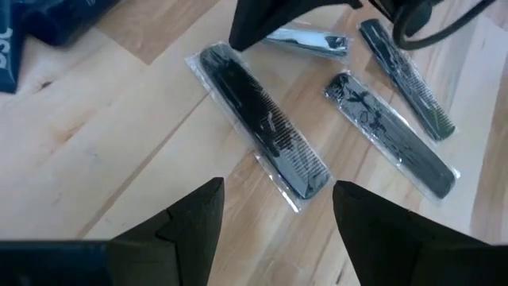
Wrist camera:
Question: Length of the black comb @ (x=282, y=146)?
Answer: approx. 12.8 centimeters

